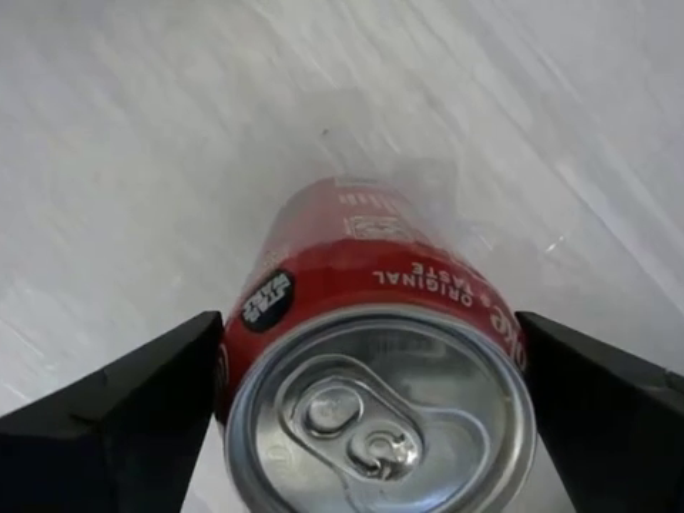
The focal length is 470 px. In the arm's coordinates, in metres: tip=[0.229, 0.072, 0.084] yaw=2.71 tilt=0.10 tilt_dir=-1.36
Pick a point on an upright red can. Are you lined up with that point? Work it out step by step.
Upright red can: pixel (376, 355)
Going straight down, the gripper lands at: (377, 336)
Error right in the image ≈ -0.001 m
Error up in the image ≈ 0.009 m, ignoring height (the point only appears below the landing spot because of the viewpoint)
Image right, in the arm's axes = (cos(yaw), sin(yaw)) = (cos(2.71), sin(2.71)) = (-0.908, 0.418)
Image up, in the arm's axes = (-sin(yaw), cos(yaw)) = (-0.418, -0.908)
Move = error right × image right + error up × image up = -0.001 × (-0.908, 0.418) + 0.009 × (-0.418, -0.908) = (-0.003, -0.009) m
Target = tip + move = (0.229, 0.072) + (-0.003, -0.009) = (0.226, 0.063) m
Distance to move = √((-0.003)² + (-0.009)²) = 0.009 m
Lined up (within 0.02 m)? 0.009 < 0.02, so yes
